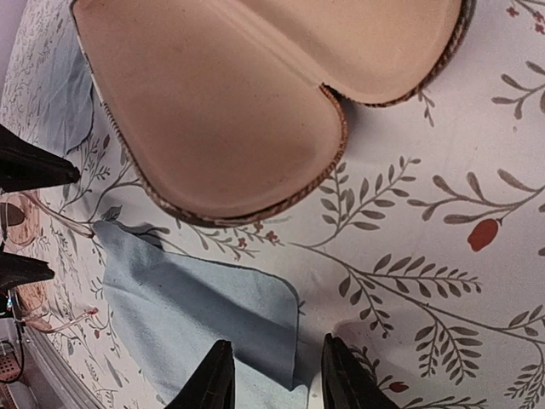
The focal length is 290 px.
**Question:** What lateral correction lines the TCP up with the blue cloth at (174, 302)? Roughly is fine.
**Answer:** 2 in to the left.

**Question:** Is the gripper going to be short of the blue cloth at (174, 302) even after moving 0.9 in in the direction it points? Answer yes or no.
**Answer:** Yes.

